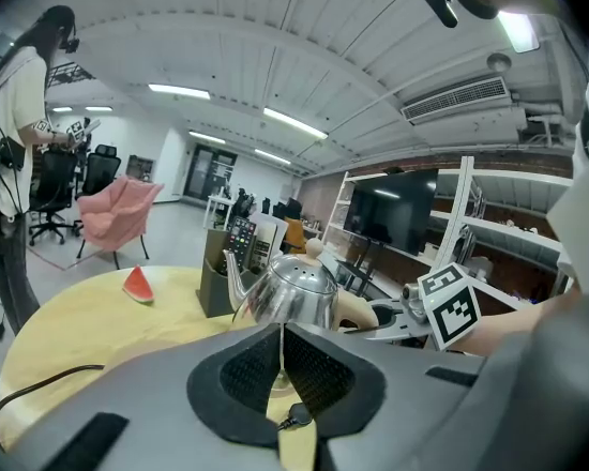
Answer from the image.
Q1. Tell me by how much the surface at x=288, y=120 is farther from the camera than the surface at x=274, y=392.
A1. Roughly 2.31 m.

Q2. Which one is closer up, the kettle located at x=297, y=292 or the surface at x=380, y=207?
A2. The kettle located at x=297, y=292.

Q3. The surface at x=416, y=293 and the surface at x=392, y=134: which one is nearer to the camera?
A3. The surface at x=416, y=293.

